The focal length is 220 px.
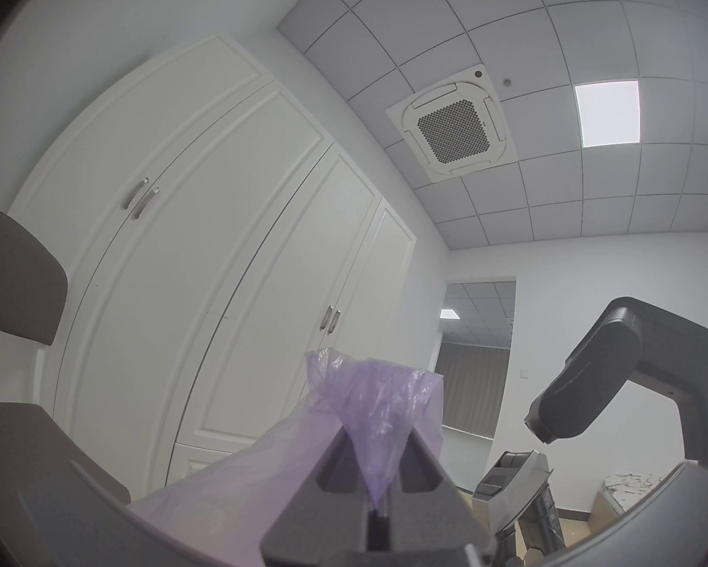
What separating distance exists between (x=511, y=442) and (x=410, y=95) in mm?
3239

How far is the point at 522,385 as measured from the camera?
1.707 m

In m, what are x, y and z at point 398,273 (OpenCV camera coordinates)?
(0.255, -0.060, 1.285)

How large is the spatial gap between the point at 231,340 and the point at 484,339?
6.694m

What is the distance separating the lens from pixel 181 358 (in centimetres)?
56.1

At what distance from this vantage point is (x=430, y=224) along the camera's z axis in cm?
273.1

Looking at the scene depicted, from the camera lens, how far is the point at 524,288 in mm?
2117

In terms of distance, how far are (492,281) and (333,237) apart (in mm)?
2435

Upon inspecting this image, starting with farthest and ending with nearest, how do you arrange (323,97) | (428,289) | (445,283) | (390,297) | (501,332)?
1. (501,332)
2. (445,283)
3. (428,289)
4. (323,97)
5. (390,297)

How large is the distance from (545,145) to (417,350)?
7.874ft

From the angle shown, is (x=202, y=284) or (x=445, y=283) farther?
(x=445, y=283)

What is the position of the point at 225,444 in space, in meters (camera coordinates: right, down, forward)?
(-0.451, 0.542, 0.607)

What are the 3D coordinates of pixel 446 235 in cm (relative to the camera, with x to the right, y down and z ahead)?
(126.5, -67.1, 291.2)

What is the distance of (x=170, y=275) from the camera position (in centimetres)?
55.6

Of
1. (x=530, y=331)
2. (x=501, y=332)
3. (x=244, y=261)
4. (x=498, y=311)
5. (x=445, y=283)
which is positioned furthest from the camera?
(x=501, y=332)

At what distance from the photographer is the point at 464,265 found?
2865mm

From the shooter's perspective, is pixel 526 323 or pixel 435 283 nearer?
pixel 526 323

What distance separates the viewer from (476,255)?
2.784 m

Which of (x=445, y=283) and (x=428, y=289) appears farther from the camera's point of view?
(x=445, y=283)

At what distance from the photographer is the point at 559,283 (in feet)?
6.025

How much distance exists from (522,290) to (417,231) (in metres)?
1.402

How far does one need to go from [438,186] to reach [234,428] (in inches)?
102.12

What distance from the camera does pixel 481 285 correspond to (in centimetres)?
354.3
